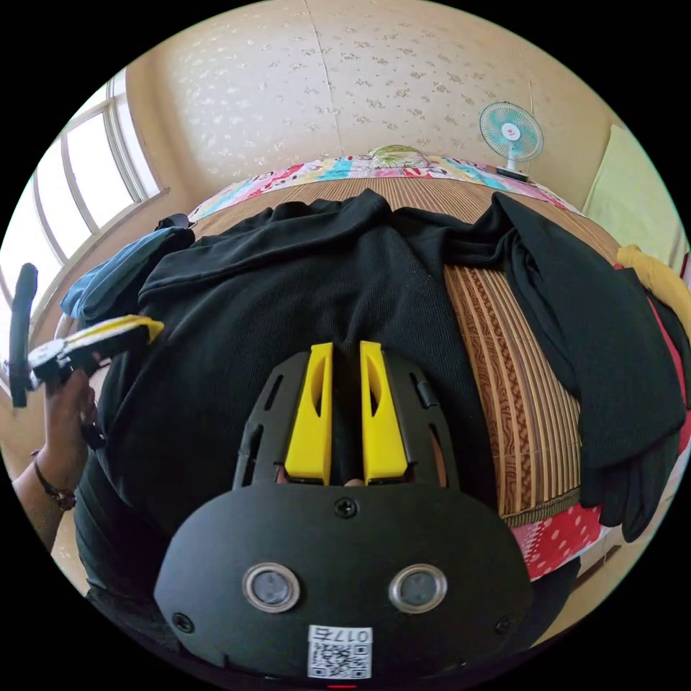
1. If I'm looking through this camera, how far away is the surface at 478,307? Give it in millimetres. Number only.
174
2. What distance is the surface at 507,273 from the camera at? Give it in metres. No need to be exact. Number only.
0.18
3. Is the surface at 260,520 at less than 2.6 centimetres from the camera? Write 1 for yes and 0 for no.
0
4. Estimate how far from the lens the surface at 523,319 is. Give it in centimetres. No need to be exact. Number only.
16
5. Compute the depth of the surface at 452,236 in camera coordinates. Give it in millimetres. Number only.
216
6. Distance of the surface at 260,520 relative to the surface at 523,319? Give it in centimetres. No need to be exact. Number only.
25
